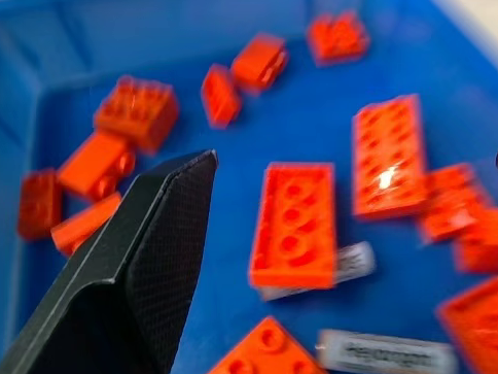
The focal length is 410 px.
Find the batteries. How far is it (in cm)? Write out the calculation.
Position in the image: (387, 354)
Endpoints: (316, 347), (458, 366)
Span in the image = √((458 − 316)² + (366 − 347)²) = 143 px
Real span ≈ 5.3 cm
Depth = focal length × real span ÷ span in the image = 410 × 5.3 ÷ 143 = 15.2 cm
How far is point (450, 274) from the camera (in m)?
0.172
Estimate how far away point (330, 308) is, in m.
0.165
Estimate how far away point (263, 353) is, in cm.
14.4
